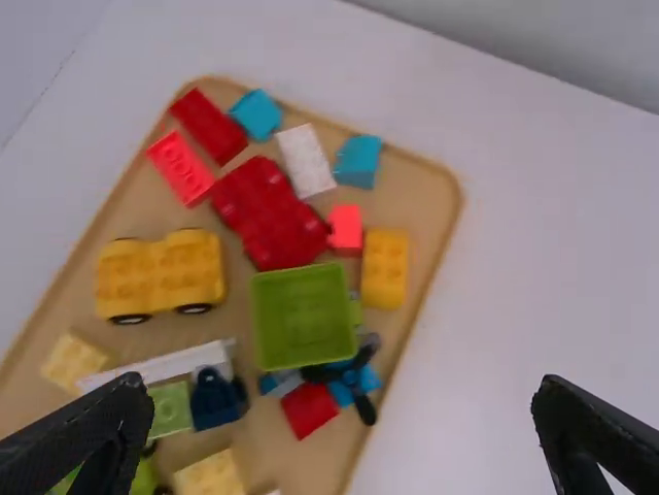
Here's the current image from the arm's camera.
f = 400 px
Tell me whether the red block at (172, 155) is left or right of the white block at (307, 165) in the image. left
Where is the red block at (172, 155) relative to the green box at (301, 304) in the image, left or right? left
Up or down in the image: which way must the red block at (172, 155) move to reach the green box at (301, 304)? down
